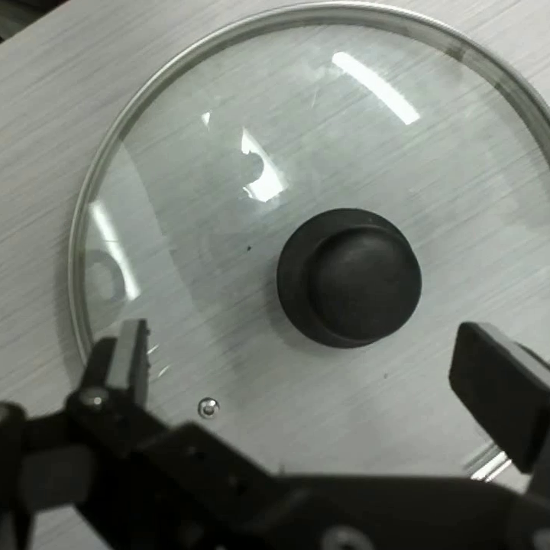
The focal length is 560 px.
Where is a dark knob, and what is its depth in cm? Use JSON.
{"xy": [349, 276], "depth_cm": 23.9}
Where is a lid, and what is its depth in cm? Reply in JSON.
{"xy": [335, 207], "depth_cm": 28.0}
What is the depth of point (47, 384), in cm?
28.7
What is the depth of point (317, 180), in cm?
27.9
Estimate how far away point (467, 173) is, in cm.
27.9
